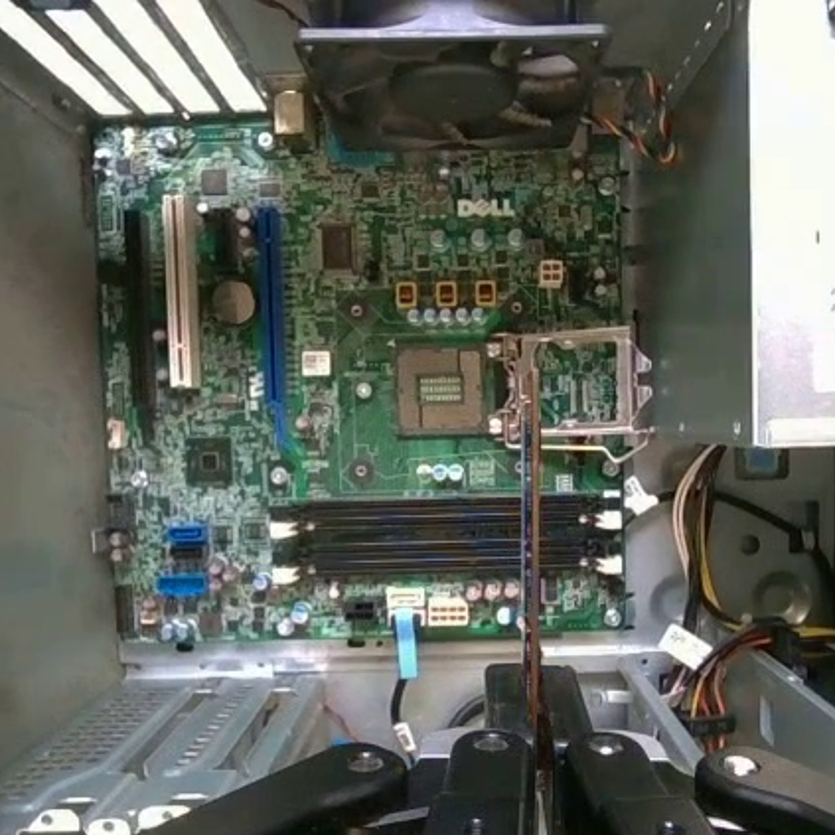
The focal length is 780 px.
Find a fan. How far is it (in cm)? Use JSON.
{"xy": [449, 77], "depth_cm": 25.0}
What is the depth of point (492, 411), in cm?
36.7
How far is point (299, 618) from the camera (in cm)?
36.4
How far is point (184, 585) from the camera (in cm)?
36.8
